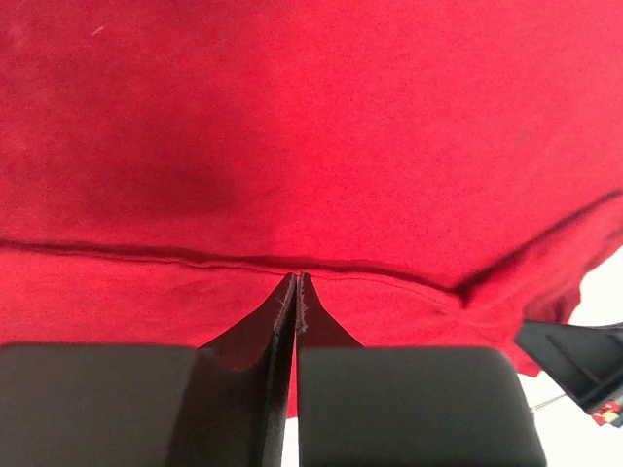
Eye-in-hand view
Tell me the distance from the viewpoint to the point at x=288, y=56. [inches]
5.6 inches
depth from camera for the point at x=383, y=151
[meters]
0.187 meters
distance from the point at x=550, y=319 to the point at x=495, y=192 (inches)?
7.9 inches
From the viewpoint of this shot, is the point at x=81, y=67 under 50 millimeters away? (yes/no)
no
